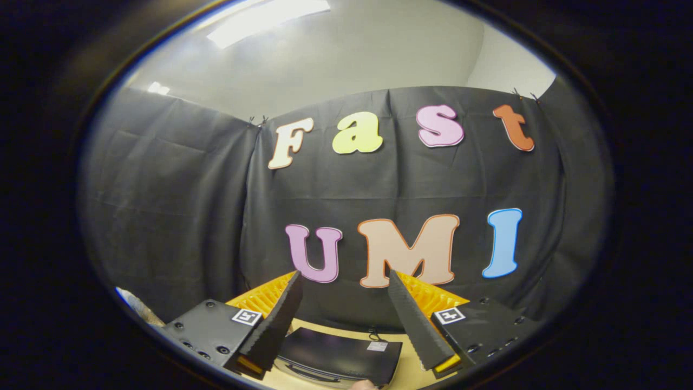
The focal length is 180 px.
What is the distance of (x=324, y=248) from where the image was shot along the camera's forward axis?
0.716m

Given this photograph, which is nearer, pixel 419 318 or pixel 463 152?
pixel 419 318

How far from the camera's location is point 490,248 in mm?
475

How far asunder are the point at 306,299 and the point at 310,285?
0.351 feet

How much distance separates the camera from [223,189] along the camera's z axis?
816 millimetres

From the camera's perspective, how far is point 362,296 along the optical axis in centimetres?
63.7

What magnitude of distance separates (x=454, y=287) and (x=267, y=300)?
67.3cm

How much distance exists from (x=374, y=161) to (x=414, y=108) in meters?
0.343

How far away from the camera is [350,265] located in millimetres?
669

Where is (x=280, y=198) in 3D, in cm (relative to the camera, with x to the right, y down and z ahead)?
(-35.2, -2.1, 83.5)

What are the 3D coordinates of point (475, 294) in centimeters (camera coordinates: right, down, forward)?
(47.6, 40.6, 46.4)

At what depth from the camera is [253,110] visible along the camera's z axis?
1104mm

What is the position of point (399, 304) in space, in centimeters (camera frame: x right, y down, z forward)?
(3.5, 8.5, 10.6)

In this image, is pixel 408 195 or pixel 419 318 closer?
pixel 419 318

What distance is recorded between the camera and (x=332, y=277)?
0.695 meters

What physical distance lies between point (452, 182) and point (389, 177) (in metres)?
0.239

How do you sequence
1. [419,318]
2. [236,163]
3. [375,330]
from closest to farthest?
[419,318], [375,330], [236,163]

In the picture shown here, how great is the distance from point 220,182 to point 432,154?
1.063 meters

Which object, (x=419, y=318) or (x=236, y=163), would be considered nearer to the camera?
(x=419, y=318)

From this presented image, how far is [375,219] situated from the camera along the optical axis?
64.9 cm

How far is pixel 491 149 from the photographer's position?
0.503 metres

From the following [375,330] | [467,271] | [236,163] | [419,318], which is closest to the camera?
[419,318]

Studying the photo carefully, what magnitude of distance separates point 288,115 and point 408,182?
2.785ft
